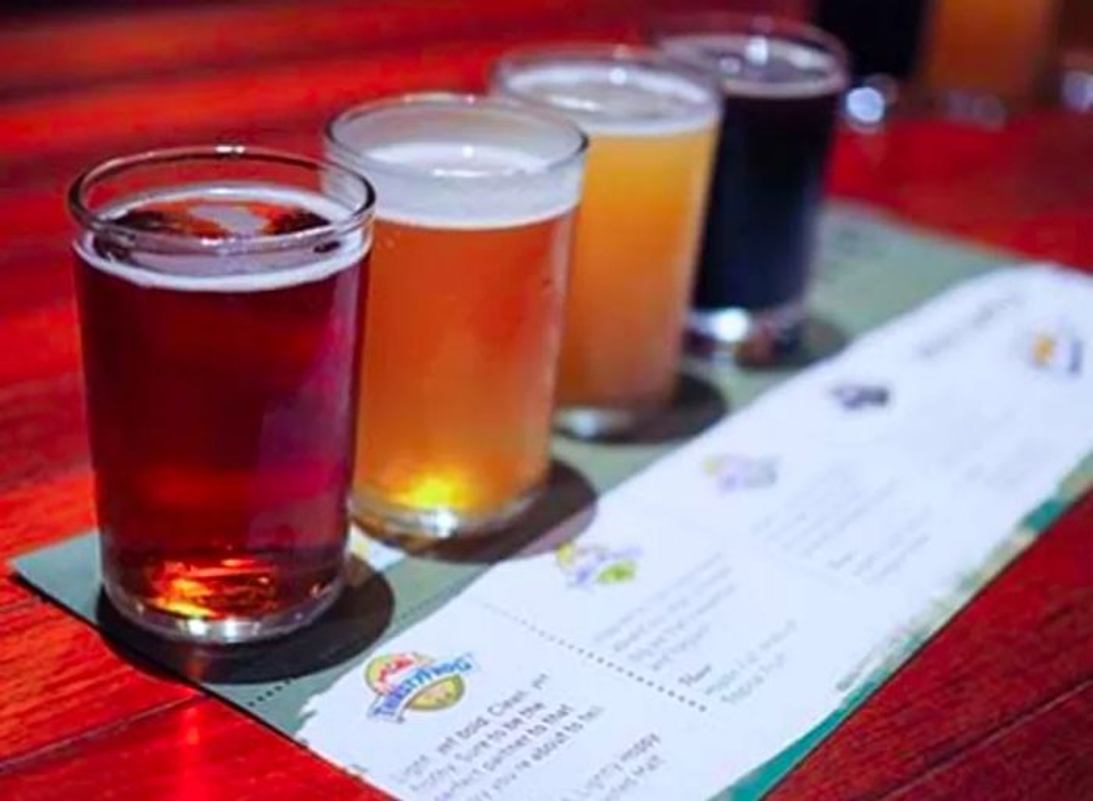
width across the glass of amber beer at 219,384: 6 cm
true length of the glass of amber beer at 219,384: 10 cm
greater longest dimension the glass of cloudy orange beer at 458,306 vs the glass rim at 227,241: the glass of cloudy orange beer
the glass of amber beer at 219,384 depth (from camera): 58 cm
